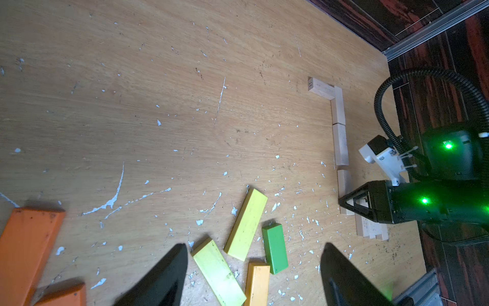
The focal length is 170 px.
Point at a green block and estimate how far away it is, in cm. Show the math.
Position in the image: (275, 252)
Endpoints: (265, 250), (285, 247)
Span in the image = √((285 - 265)² + (250 - 247)²) = 20 px
Actual span ≈ 3.2 cm
Depth = focal length × actual span / span in the image = 170 × 3.2 / 20 = 27.2 cm
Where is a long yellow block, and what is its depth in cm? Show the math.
Position in the image: (240, 239)
Endpoints: (236, 220), (256, 228)
Span in the image = √((256 - 236)² + (228 - 220)²) = 22 px
Actual span ≈ 3.2 cm
Depth = focal length × actual span / span in the image = 170 × 3.2 / 22 = 24.7 cm
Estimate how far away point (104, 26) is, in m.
0.205
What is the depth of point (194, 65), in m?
0.256
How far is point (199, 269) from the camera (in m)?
0.215
